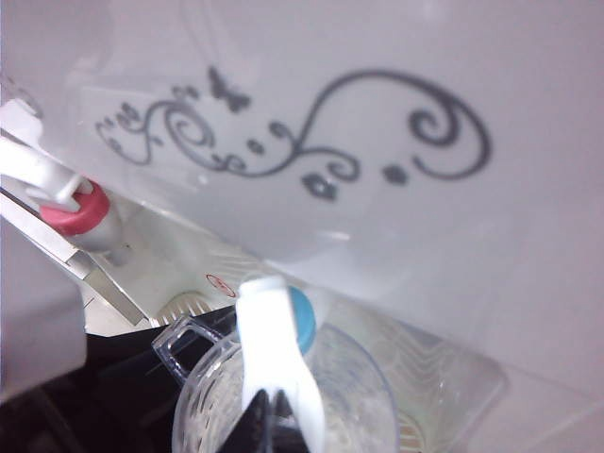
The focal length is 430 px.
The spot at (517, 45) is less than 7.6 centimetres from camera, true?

Yes

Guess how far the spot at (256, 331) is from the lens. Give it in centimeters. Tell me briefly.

Depth: 11 centimetres.

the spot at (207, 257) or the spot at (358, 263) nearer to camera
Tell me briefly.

the spot at (358, 263)

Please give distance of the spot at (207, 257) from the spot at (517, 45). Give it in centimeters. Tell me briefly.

approx 25 centimetres

